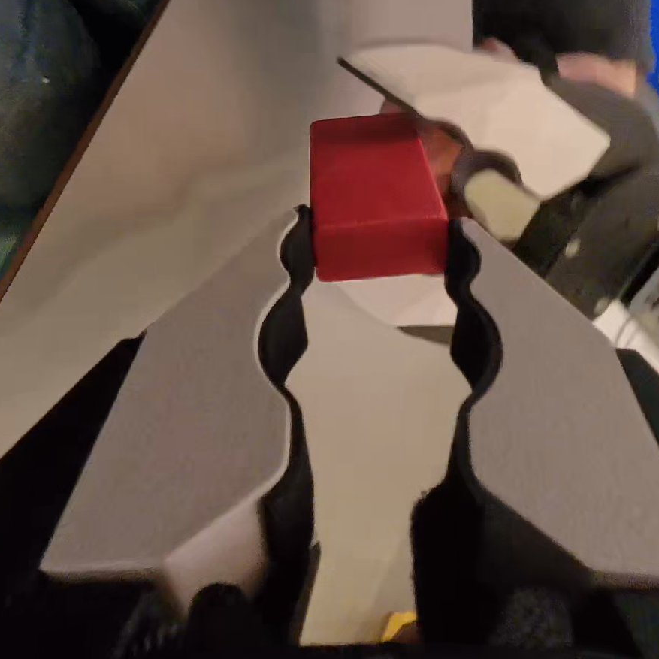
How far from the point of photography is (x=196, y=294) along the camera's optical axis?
10.6 centimetres

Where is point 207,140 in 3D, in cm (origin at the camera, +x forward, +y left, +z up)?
(31.1, 6.2, 9.9)

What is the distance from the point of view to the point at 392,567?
16.16 inches

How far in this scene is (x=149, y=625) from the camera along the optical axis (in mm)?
65

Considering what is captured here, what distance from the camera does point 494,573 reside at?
0.241 ft

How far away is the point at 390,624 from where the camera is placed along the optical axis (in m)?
0.401

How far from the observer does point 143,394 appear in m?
0.087

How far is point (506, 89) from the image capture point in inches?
6.14

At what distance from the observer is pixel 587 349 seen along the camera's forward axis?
3.57 inches

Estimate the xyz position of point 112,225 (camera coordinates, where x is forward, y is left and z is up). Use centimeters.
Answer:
(29.1, 10.1, 5.1)

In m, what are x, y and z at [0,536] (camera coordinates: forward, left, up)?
(0.070, 0.035, -0.022)

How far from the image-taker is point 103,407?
8.5 cm
